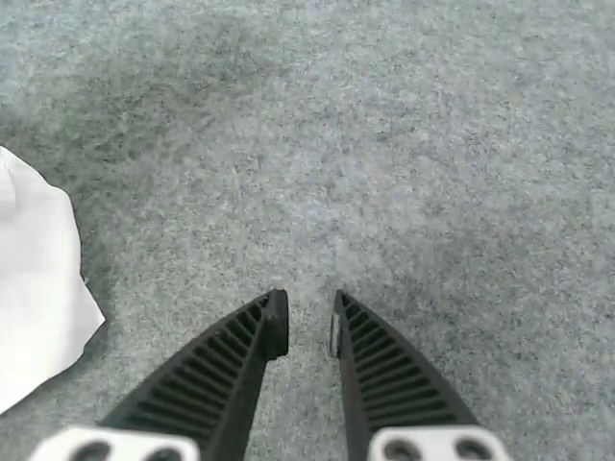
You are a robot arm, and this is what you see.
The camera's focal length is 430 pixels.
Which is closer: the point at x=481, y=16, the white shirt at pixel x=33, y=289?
the white shirt at pixel x=33, y=289

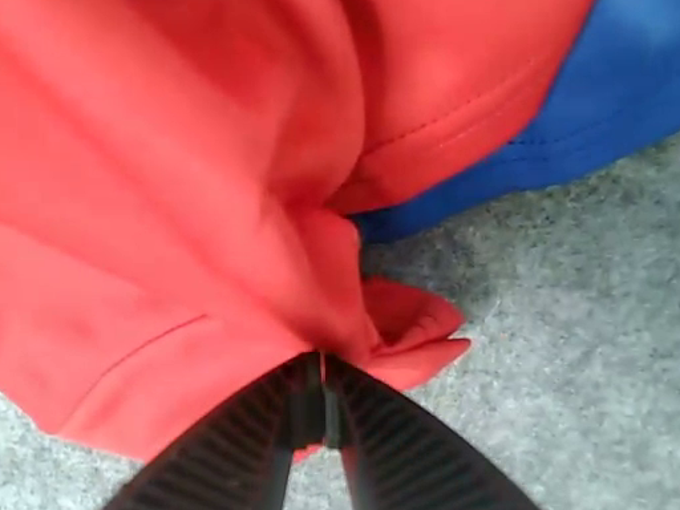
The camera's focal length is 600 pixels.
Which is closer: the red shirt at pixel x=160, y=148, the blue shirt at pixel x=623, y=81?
the red shirt

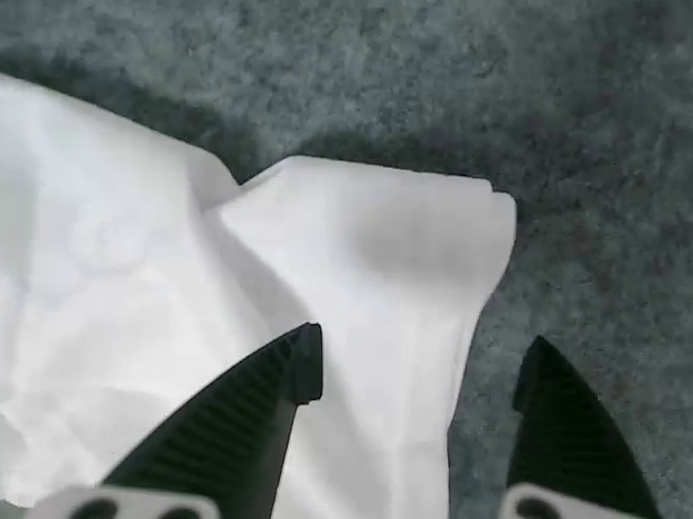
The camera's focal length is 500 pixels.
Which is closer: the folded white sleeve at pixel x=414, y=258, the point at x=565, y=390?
the point at x=565, y=390

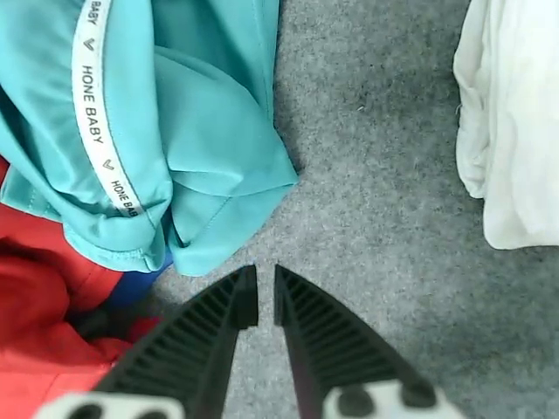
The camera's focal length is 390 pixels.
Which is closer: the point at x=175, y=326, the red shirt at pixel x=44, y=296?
the point at x=175, y=326

